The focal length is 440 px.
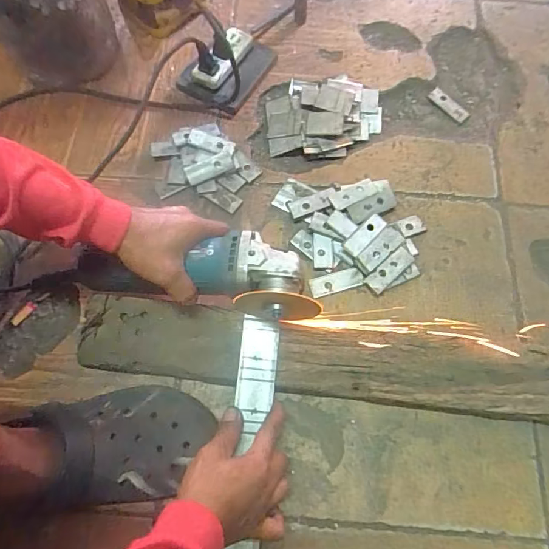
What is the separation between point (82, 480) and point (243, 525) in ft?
0.50

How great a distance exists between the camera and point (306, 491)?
457 mm

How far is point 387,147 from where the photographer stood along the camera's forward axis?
0.63 metres

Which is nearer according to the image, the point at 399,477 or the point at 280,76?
the point at 399,477

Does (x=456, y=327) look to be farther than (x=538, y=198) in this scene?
No

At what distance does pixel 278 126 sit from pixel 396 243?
24.4cm

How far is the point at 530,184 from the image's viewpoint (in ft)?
1.99

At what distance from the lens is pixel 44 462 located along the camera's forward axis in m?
0.39

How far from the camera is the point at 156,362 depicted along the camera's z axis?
1.564ft

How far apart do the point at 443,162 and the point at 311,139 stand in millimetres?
189

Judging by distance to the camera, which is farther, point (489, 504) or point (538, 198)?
point (538, 198)

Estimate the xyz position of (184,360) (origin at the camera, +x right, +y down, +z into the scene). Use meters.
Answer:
(-0.097, 0.093, 0.474)

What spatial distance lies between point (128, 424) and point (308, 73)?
55.2cm

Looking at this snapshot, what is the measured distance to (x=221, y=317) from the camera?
0.48 m

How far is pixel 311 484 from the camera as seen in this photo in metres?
0.46

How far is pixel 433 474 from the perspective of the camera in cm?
46.7

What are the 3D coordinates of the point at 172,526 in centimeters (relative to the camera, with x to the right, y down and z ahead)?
(-7.7, 19.1, 33.2)

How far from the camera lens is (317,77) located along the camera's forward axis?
2.191ft

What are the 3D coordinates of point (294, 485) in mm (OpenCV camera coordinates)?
(21, 221, 459)

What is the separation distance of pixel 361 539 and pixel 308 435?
0.11 m

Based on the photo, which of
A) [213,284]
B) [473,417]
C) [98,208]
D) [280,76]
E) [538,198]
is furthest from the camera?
[280,76]

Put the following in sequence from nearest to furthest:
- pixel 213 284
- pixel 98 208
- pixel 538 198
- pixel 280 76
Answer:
pixel 98 208 → pixel 213 284 → pixel 538 198 → pixel 280 76

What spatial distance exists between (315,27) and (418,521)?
70.9 cm
